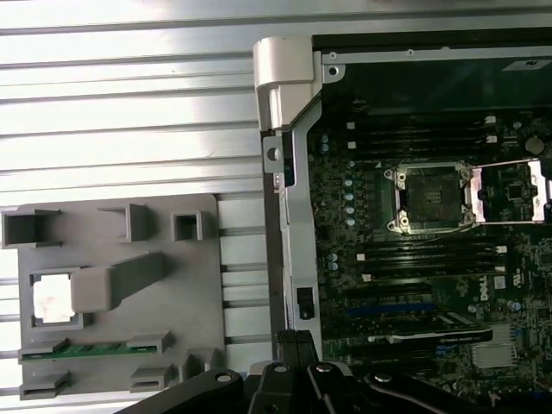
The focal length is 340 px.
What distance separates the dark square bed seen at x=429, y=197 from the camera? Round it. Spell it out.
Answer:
Fourteen inches
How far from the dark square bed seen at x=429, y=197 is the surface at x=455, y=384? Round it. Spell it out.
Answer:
Eight inches
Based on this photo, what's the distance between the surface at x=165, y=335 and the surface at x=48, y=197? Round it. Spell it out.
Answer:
Eight inches
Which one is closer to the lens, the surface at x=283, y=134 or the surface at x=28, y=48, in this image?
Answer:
The surface at x=283, y=134
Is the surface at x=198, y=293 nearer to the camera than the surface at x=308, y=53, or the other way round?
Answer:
The surface at x=308, y=53
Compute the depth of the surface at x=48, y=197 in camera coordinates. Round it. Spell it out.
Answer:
Fifteen inches
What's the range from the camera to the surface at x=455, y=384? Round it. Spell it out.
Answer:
Fourteen inches
